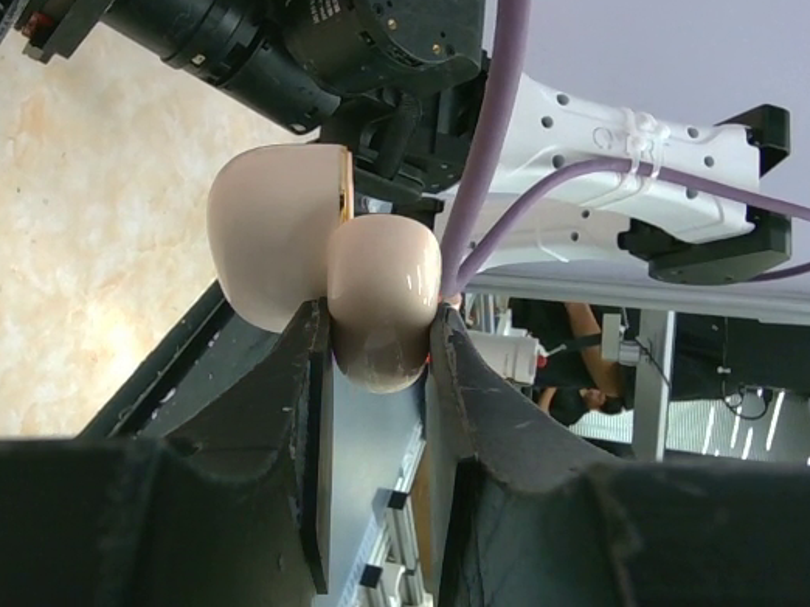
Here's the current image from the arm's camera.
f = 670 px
depth from camera for the pale cream earbud at pixel (384, 256)
Tell me briefly.
The pale cream earbud at pixel (384, 256) appears at a camera distance of 12.2cm.
I'm about to grab the pale cream earbud at pixel (384, 256). How wide is it? Tell me briefly.
To fit around the pale cream earbud at pixel (384, 256), the fingers should spread 2.0cm.
